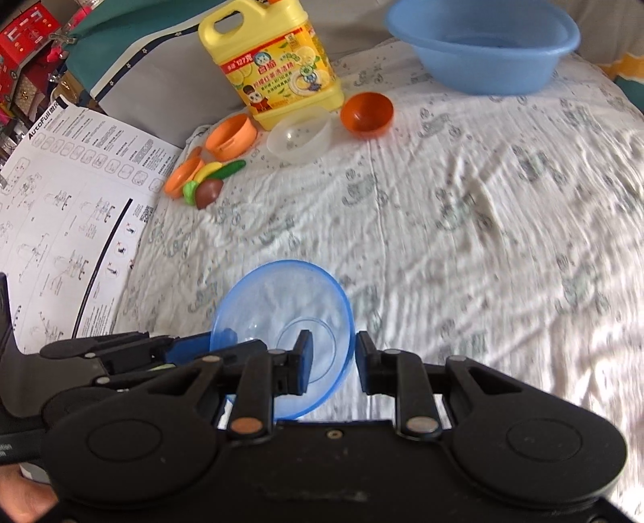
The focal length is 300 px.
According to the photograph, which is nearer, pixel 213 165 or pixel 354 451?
pixel 354 451

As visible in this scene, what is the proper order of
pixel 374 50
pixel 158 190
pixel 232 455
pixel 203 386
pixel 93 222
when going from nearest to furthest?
pixel 232 455
pixel 203 386
pixel 374 50
pixel 93 222
pixel 158 190

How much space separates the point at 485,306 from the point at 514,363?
5.0cm

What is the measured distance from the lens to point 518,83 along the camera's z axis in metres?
0.258

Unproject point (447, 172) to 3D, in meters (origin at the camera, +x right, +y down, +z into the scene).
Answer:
(0.115, -0.095, 0.278)

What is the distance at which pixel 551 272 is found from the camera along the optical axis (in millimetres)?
191

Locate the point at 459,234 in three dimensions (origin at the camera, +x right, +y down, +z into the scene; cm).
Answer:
(11.0, -2.7, 24.4)

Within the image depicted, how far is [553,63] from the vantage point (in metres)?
0.220

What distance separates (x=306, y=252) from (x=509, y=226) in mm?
193

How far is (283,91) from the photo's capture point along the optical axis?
14.83 inches

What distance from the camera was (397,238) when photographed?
10.49 inches

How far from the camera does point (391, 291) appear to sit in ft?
0.799

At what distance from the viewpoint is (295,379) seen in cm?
10.2

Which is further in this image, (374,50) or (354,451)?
(374,50)

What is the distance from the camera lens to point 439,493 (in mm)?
37

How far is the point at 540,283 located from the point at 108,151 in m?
0.837

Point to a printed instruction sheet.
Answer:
(69, 225)

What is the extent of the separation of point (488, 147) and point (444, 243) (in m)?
0.130
